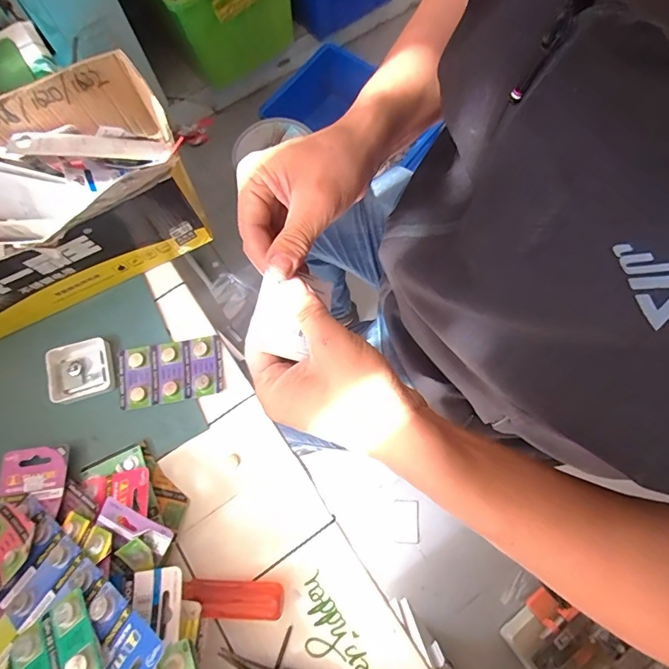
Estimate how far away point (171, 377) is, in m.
0.339
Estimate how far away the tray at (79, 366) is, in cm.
34.2
